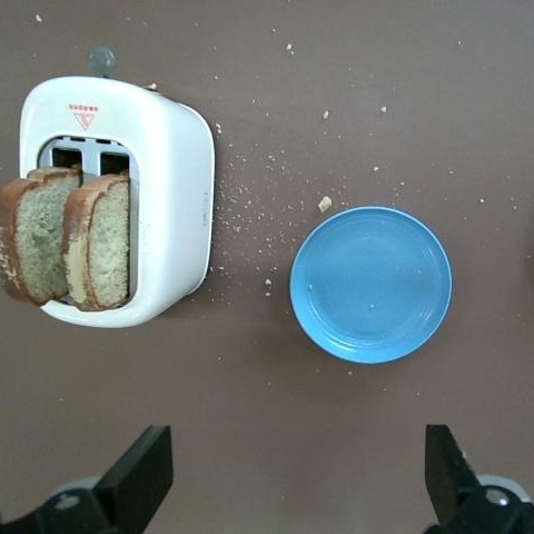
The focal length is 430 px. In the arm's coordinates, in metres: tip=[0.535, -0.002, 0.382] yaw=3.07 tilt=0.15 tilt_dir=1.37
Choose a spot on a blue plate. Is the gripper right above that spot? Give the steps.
Blue plate: pixel (372, 275)
Where the gripper would land: (324, 251)
Gap right in the image ≈ 0.060 m
Gap up in the image ≈ -0.033 m
Image right, in the arm's axes = (cos(yaw), sin(yaw)) = (cos(3.07), sin(3.07)) = (-0.997, 0.072)
Image up, in the arm's axes = (-sin(yaw), cos(yaw)) = (-0.072, -0.997)
Move = gap right * image right + gap up * image up = 0.060 * (-0.997, 0.072) + (-0.033) * (-0.072, -0.997) = (-0.057, 0.037) m
Target = tip + move = (0.535, -0.002) + (-0.057, 0.037) = (0.478, 0.035) m
Length of the move = sqrt((-0.057)^2 + 0.037^2) = 0.068 m
Lined up (within 0.02 m)? 0.068 >= 0.02, so no
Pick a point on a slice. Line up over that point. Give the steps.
Slice: pixel (28, 210)
Where the gripper would land: (324, 251)
Gap right in the image ≈ -0.216 m
Gap up in the image ≈ 0.073 m
Image right, in the arm's axes = (cos(yaw), sin(yaw)) = (cos(3.07), sin(3.07)) = (-0.997, 0.072)
Image up, in the arm's axes = (-sin(yaw), cos(yaw)) = (-0.072, -0.997)
Move = gap right * image right + gap up * image up = -0.216 * (-0.997, 0.072) + 0.073 * (-0.072, -0.997) = (0.210, -0.088) m
Target = tip + move = (0.535, -0.002) + (0.210, -0.088) = (0.745, -0.090) m
Length of the move = sqrt(0.210^2 + (-0.088)^2) = 0.228 m
Lined up already (within 0.02 m)? 0.228 >= 0.02, so no
